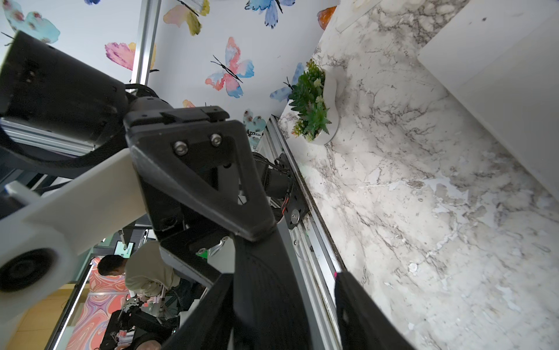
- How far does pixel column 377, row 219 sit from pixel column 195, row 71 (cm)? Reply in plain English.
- Pixel column 377, row 219 lies at a distance from pixel column 195, row 71 of about 58.8 centimeters.
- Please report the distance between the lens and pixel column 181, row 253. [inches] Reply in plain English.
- The distance from the camera to pixel column 181, row 253 is 5.3 inches.
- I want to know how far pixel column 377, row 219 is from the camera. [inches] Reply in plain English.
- The z-distance from the camera to pixel column 377, row 219 is 11.0 inches.
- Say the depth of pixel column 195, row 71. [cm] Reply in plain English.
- The distance from the camera to pixel column 195, row 71 is 56.8 centimeters.
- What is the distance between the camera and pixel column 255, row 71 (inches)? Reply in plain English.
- The distance from the camera to pixel column 255, row 71 is 23.9 inches.
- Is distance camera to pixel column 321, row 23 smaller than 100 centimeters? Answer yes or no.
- Yes.
